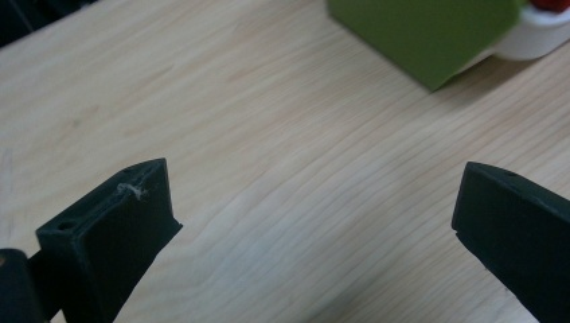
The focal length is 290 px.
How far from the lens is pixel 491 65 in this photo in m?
0.186

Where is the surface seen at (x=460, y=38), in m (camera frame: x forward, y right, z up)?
(0.142, 0.086, 0.060)

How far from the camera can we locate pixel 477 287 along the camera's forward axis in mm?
128

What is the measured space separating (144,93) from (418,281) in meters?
0.245

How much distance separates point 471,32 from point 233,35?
19.3 centimetres

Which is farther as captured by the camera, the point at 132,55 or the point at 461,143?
the point at 132,55

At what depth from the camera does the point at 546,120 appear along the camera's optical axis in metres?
0.159

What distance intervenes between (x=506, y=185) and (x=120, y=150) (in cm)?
23.5

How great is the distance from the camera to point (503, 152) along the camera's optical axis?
155 millimetres

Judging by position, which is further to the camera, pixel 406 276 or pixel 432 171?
pixel 432 171

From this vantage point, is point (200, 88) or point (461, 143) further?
point (200, 88)

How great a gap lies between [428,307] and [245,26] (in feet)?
0.833

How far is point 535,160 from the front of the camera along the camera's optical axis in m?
0.149

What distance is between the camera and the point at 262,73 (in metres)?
0.229

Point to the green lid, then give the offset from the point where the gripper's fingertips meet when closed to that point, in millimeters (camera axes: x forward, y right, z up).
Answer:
(421, 34), offset (49, 67, 79)

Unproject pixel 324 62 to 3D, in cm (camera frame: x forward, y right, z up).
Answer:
(22.0, 3.0, 7.5)

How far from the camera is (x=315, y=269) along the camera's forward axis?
5.79 inches

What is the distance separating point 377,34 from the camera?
198 millimetres
